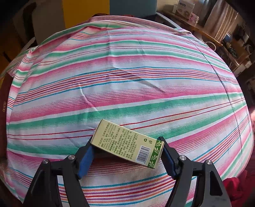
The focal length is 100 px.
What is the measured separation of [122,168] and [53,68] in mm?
243

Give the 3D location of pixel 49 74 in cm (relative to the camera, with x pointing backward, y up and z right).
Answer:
(-15.7, 8.2, -17.2)

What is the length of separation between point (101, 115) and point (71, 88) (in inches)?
2.95

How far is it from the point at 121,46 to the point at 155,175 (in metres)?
0.260

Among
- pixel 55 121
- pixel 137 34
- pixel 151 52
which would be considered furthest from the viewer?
pixel 137 34

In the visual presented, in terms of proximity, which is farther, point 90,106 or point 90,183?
point 90,106

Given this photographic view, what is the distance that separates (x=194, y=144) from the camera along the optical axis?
122 mm

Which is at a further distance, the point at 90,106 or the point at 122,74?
the point at 122,74

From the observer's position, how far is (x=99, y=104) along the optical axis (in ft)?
0.457

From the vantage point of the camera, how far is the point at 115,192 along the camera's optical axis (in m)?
0.094

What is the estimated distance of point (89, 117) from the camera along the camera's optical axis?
0.131 meters

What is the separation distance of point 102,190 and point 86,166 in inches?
2.05

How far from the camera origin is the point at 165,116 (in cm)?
13.8

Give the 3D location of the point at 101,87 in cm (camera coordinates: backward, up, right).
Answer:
(-15.1, 4.0, -4.1)

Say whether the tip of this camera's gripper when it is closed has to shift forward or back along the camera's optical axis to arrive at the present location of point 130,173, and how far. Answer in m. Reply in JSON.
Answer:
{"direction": "back", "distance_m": 0.024}

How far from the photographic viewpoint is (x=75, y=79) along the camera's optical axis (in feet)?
0.505

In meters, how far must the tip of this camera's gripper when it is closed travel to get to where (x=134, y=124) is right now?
0.021

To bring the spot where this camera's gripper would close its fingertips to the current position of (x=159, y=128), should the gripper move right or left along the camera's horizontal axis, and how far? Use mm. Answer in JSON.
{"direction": "right", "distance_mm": 44}

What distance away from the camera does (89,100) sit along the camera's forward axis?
0.141 metres

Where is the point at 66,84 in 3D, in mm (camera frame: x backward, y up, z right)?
(-150, 51, -111)

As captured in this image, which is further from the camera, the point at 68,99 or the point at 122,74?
the point at 122,74

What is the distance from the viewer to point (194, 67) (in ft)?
0.631

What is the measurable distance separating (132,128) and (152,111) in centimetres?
4.0

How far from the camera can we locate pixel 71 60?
174 millimetres

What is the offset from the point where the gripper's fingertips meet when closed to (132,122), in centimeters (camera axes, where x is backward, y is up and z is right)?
(-0.3, 2.1, 0.6)

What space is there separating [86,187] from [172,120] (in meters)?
0.157

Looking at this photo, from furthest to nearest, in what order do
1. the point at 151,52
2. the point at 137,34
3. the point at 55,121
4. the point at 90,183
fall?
the point at 137,34
the point at 151,52
the point at 55,121
the point at 90,183
